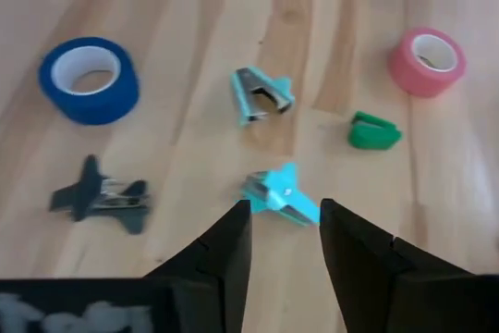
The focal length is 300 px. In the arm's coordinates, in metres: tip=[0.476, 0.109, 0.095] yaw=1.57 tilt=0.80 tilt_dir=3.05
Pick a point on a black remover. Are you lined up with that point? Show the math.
Black remover: pixel (98, 200)
Going straight down, the gripper lands at: (264, 259)
Offset right in the image ≈ -0.094 m
Offset up in the image ≈ 0.022 m
Image right, in the arm's axes = (cos(yaw), sin(yaw)) = (cos(1.57), sin(1.57)) = (0.001, 1.000)
Image up, in the arm's axes = (-sin(yaw), cos(yaw)) = (-1.000, 0.001)
Move = offset right * image right + offset up * image up = -0.094 * (0.001, 1.000) + 0.022 * (-1.000, 0.001) = (-0.022, -0.094) m
Target = tip + move = (0.476, 0.109) + (-0.022, -0.094) = (0.454, 0.015) m
Distance to move = sqrt((-0.022)^2 + (-0.094)^2) = 0.097 m
Lined up (within 0.02 m)? 0.097 >= 0.02, so no
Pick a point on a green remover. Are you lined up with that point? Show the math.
Green remover: pixel (373, 131)
Going straight down, the gripper lands at: (264, 259)
Offset right in the image ≈ 0.085 m
Offset up in the image ≈ 0.096 m
Image right, in the arm's axes = (cos(yaw), sin(yaw)) = (cos(1.57), sin(1.57)) = (0.001, 1.000)
Image up, in the arm's axes = (-sin(yaw), cos(yaw)) = (-1.000, 0.001)
Move = offset right * image right + offset up * image up = 0.085 * (0.001, 1.000) + 0.096 * (-1.000, 0.001) = (-0.096, 0.085) m
Target = tip + move = (0.476, 0.109) + (-0.096, 0.085) = (0.380, 0.194) m
Distance to move = sqrt((-0.096)^2 + 0.085^2) = 0.128 m
Lined up (within 0.02 m)? 0.128 >= 0.02, so no
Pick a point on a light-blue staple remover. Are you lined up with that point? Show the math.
Light-blue staple remover: pixel (281, 196)
Going straight down, the gripper lands at: (264, 259)
Offset right in the image ≈ 0.007 m
Offset up in the image ≈ 0.032 m
Image right, in the arm's axes = (cos(yaw), sin(yaw)) = (cos(1.57), sin(1.57)) = (0.001, 1.000)
Image up, in the arm's axes = (-sin(yaw), cos(yaw)) = (-1.000, 0.001)
Move = offset right * image right + offset up * image up = 0.007 * (0.001, 1.000) + 0.032 * (-1.000, 0.001) = (-0.032, 0.007) m
Target = tip + move = (0.476, 0.109) + (-0.032, 0.007) = (0.444, 0.116) m
Distance to move = sqrt((-0.032)^2 + 0.007^2) = 0.033 m
Lined up (within 0.02 m)? 0.033 >= 0.02, so no
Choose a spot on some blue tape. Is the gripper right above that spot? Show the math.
Blue tape: pixel (90, 79)
Going straight down, the gripper lands at: (264, 259)
Offset right in the image ≈ -0.138 m
Offset up in the image ≈ 0.131 m
Image right, in the arm's axes = (cos(yaw), sin(yaw)) = (cos(1.57), sin(1.57)) = (0.001, 1.000)
Image up, in the arm's axes = (-sin(yaw), cos(yaw)) = (-1.000, 0.001)
Move = offset right * image right + offset up * image up = -0.138 * (0.001, 1.000) + 0.131 * (-1.000, 0.001) = (-0.131, -0.138) m
Target = tip + move = (0.476, 0.109) + (-0.131, -0.138) = (0.345, -0.029) m
Distance to move = sqrt((-0.131)^2 + (-0.138)^2) = 0.190 m
Lined up (within 0.02 m)? 0.190 >= 0.02, so no
